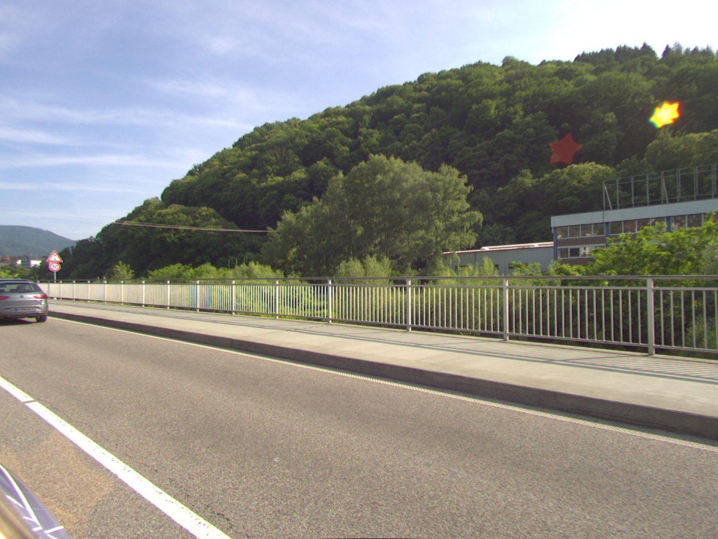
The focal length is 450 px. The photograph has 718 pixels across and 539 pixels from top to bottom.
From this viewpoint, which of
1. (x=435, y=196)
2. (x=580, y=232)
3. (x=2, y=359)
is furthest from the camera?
(x=435, y=196)

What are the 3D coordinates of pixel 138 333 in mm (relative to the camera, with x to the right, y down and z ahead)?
(-6054, 1706, 12576)

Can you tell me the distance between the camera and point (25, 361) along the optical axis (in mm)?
8227

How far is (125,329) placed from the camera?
1312cm

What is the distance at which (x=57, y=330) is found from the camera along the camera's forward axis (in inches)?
534

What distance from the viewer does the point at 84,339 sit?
1139 cm

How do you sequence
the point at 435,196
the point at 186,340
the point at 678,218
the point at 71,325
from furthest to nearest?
the point at 435,196, the point at 678,218, the point at 71,325, the point at 186,340

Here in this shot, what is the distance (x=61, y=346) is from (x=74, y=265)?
916 inches

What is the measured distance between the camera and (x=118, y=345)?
33.7 ft

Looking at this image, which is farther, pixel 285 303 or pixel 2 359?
pixel 285 303

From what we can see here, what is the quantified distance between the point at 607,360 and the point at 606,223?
1126 inches

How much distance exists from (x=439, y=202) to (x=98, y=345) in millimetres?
71739

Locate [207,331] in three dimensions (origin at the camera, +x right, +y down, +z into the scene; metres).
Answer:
(-3.60, 1.44, 10.85)

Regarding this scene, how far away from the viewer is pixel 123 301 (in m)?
21.3

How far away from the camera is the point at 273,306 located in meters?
13.3

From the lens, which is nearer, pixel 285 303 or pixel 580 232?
pixel 285 303

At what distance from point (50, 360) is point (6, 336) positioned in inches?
217

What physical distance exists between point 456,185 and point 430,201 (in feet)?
18.1

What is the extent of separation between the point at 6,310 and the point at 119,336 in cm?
423

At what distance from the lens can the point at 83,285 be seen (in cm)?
2503

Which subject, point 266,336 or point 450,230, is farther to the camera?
point 450,230

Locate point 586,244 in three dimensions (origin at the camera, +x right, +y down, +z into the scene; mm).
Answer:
(27223, -2911, 52523)

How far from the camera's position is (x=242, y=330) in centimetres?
1101
